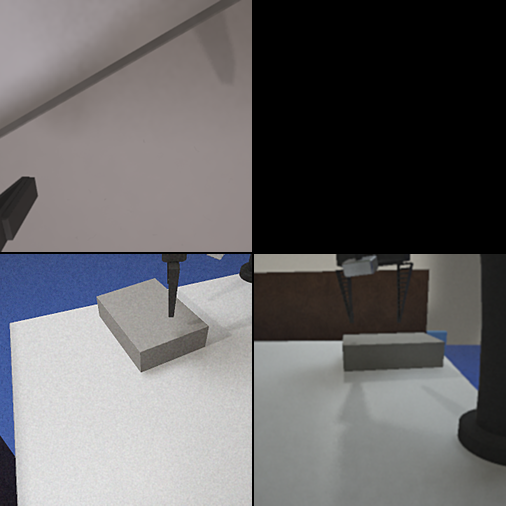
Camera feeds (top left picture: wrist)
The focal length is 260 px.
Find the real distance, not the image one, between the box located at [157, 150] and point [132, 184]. 2.8 centimetres.
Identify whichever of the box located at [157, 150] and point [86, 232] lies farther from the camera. Point [86, 232].
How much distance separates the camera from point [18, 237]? 18.4 centimetres.
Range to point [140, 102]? 14.0 centimetres.
